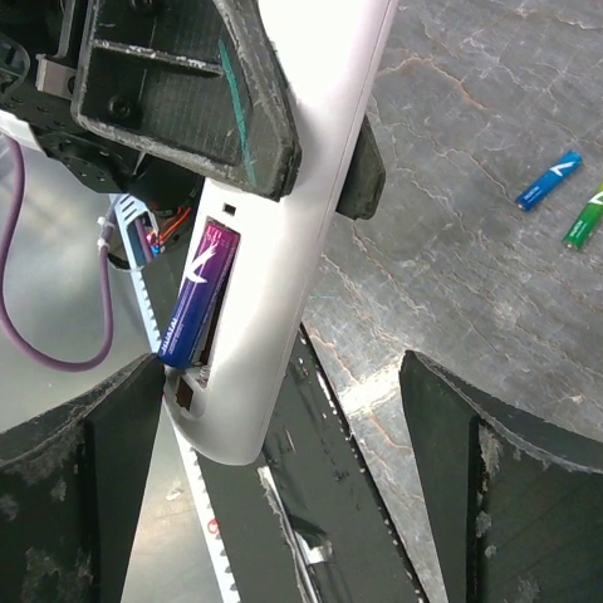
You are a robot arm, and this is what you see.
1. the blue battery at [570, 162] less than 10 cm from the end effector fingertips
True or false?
false
